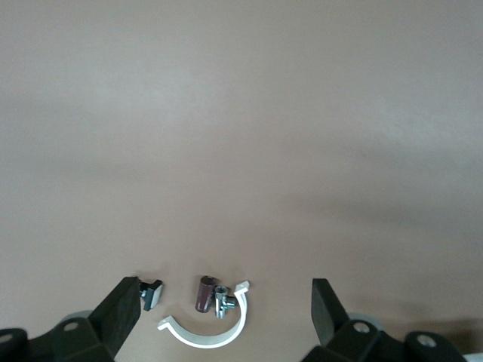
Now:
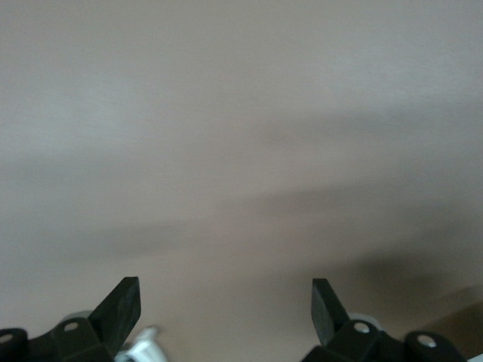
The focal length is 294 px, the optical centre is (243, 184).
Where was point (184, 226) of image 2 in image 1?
[290, 221]
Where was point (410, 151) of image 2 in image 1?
[452, 214]
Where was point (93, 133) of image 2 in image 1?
[255, 148]
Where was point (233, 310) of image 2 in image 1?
[302, 284]
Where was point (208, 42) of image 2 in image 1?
[345, 114]
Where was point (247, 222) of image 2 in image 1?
[331, 230]
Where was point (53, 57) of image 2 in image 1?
[248, 98]
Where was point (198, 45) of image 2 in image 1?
[338, 114]
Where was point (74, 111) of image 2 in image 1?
[248, 132]
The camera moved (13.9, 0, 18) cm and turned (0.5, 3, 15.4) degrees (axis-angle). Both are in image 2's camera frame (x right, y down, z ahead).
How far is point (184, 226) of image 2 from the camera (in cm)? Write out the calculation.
Match in image 1: (290, 221)
Lens distortion: small
With the camera's turn undone = (290, 221) rotated by (-0.5, -3, -15.4) degrees = (283, 212)
Parallax in x = 283 − 184 = 99 px
Pixels from centre = 283 − 243 = 40 px
Depth = (focal length × move right − pixels from centre × move ahead) / parallax = (294 × 13.9 − 40 × 18) / 99 = (4086.6 − 720) / 99 = 3366.6 / 99 = 34.0 cm
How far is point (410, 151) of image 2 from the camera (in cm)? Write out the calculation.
Match in image 1: (452, 214)
Lens distortion: small
With the camera's turn undone = (452, 214) rotated by (-0.5, -3, -15.4) degrees = (431, 163)
Parallax in x = 431 − 410 = 21 px
Pixels from centre = 431 − 243 = 188 px
Depth = (focal length × move right − pixels from centre × move ahead) / parallax = (294 × 13.9 − 188 × 18) / 21 = (4086.6 − 3384) / 21 = 702.6 / 21 = 33.5 cm
